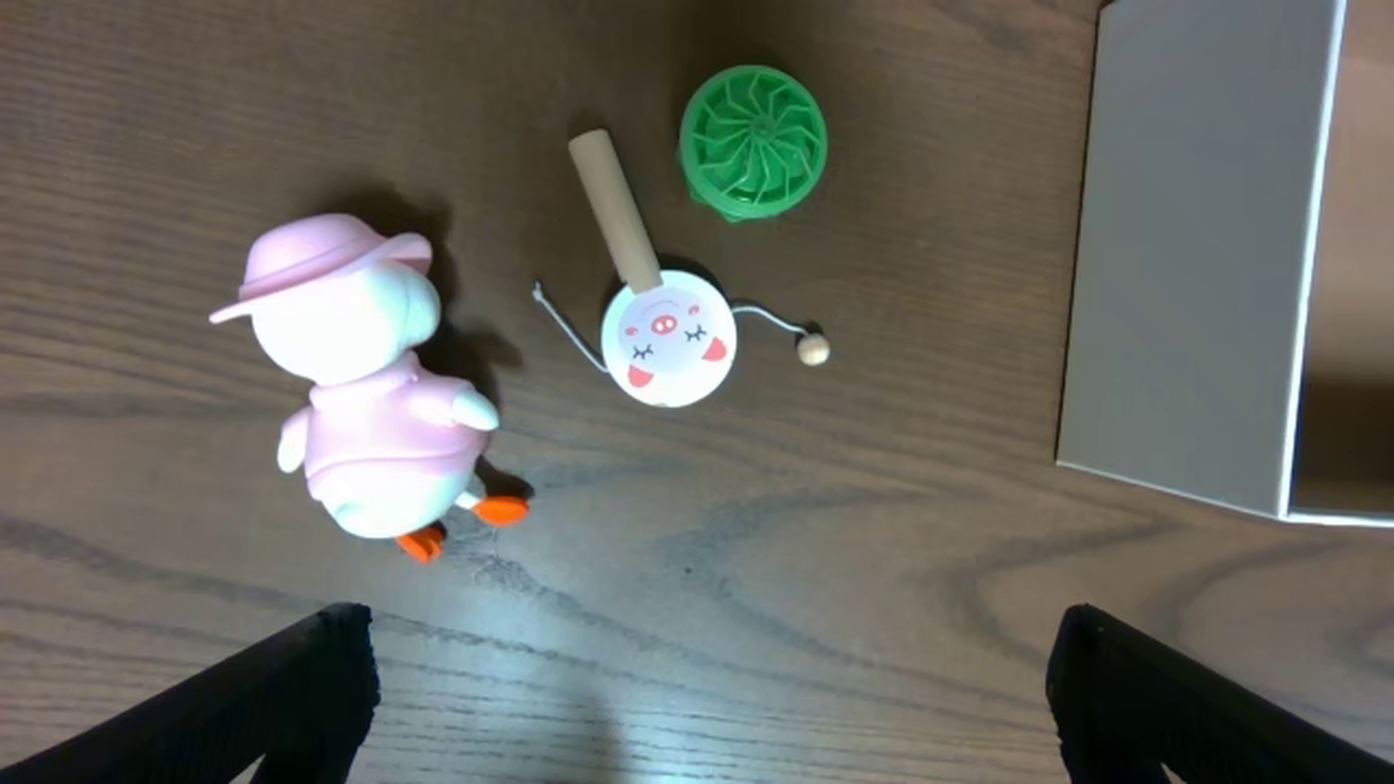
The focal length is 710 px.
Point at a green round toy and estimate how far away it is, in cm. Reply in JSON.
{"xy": [752, 140], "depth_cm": 23.9}
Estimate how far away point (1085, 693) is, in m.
0.09
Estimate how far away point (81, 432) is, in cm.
24.3
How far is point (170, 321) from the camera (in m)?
0.24
